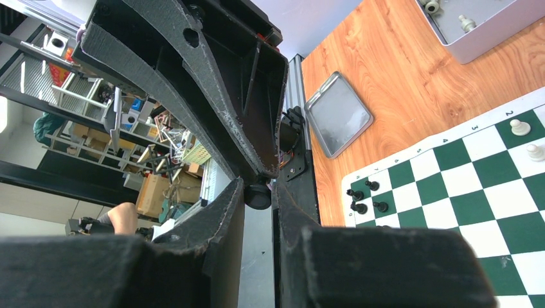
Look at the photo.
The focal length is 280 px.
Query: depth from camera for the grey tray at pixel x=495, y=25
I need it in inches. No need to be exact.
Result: It's 14 inches away.
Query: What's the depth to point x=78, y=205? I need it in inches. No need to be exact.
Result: The depth is 150 inches.
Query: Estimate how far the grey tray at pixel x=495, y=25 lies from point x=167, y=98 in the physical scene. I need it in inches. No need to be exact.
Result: They're about 16 inches apart.
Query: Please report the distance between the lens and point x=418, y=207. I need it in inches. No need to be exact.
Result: I'd estimate 15 inches.
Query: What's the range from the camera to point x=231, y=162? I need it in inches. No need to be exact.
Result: Looks like 6 inches.
